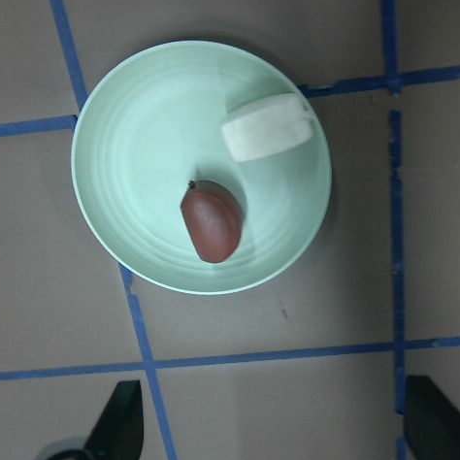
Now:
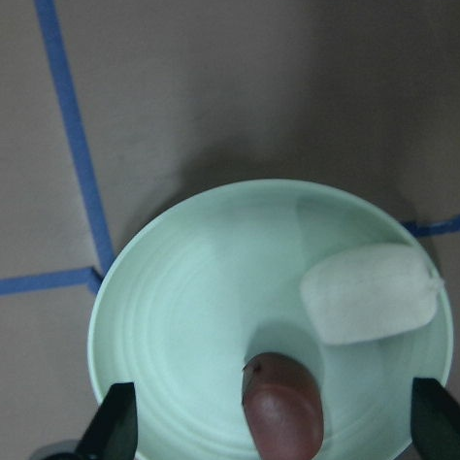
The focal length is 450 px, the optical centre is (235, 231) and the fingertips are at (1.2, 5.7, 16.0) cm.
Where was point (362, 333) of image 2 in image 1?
[259, 152]
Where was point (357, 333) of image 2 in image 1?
[256, 152]
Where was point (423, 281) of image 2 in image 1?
[298, 112]
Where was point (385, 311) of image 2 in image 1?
[273, 133]
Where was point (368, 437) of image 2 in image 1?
[280, 249]
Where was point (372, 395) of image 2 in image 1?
[282, 220]
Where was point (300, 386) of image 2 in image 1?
[222, 197]
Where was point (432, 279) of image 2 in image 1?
[306, 112]
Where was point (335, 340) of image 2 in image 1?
[242, 158]
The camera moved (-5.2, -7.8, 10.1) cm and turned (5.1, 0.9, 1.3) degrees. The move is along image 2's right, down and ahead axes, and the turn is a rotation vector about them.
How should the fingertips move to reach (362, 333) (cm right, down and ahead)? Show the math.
In image 1: (259, 152)
Lens distortion: small
With the camera's turn undone = (259, 152) rotated by (-5.1, -0.9, -1.3) degrees = (250, 192)
Disparity in y = 192 - 333 = -141 px
Pixels from centre = 192 - 231 = -39 px
Depth = (focal length * move down - pixels from centre * move ahead) / disparity = (450 * (-7.8) - (-39) * 10.1) / (-141) = (-3510 - (-393.9)) / (-141) = -3116.1 / (-141) = 22.1 cm
Right of the camera = (x - centre x) * depth / focal length = (362 - 235) * 22.1 / 450 = 6.2 cm
Down from the camera = (y - centre y) * depth / focal length = (333 - 231) * 22.1 / 450 = 5.0 cm
From the fingertips = (right, down, depth) - fingertips = (6.2, 5.0, 22.1) - (1.2, 5.7, 16.0) = (5.0, -0.7, 6.1) cm
Between the fingers? no
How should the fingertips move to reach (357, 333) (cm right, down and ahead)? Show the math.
In image 1: (256, 152)
Lens distortion: small
With the camera's turn undone = (256, 152) rotated by (-5.1, -0.9, -1.3) degrees = (247, 192)
Disparity in y = 192 - 333 = -141 px
Pixels from centre = 192 - 231 = -39 px
Depth = (focal length * move down - pixels from centre * move ahead) / disparity = (450 * (-7.8) - (-39) * 10.1) / (-141) = (-3510 - (-393.9)) / (-141) = -3116.1 / (-141) = 22.1 cm
Right of the camera = (x - centre x) * depth / focal length = (357 - 235) * 22.1 / 450 = 6.0 cm
Down from the camera = (y - centre y) * depth / focal length = (333 - 231) * 22.1 / 450 = 5.0 cm
From the fingertips = (right, down, depth) - fingertips = (6.0, 5.0, 22.1) - (1.2, 5.7, 16.0) = (4.8, -0.7, 6.1) cm
Between the fingers? no
